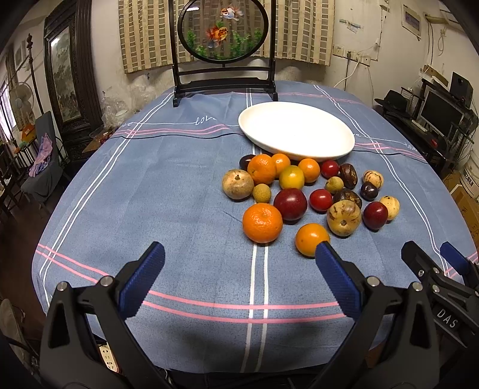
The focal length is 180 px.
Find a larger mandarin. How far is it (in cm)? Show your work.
Location: (263, 223)
Endpoints: (262, 202), (262, 244)
Apparent size = 244 − 202 = 42 px
Physical size ≈ 4.6 cm
Depth = focal length × physical size / apparent size = 180 × 4.6 / 42 = 19.7 cm
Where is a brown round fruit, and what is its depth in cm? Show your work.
Location: (238, 184)
Endpoints: (221, 184), (254, 184)
Apparent size = 254 − 221 = 33 px
Physical size ≈ 4.4 cm
Depth = focal length × physical size / apparent size = 180 × 4.4 / 33 = 24.0 cm
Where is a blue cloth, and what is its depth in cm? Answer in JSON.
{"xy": [168, 185], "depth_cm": 27.5}
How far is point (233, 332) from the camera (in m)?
0.127
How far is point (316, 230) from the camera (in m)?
0.181
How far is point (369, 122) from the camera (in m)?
0.447
